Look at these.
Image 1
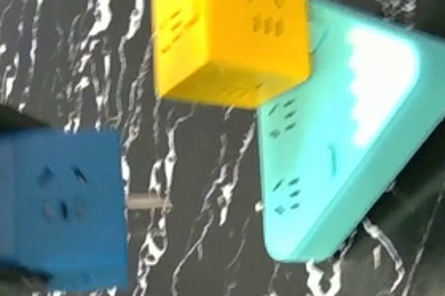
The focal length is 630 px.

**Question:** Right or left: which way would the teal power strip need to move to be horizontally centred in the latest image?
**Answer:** Left.

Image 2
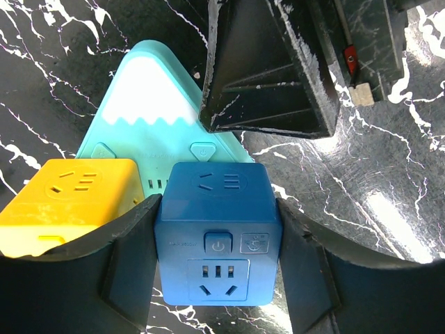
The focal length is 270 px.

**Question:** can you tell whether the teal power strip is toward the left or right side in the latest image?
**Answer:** Left.

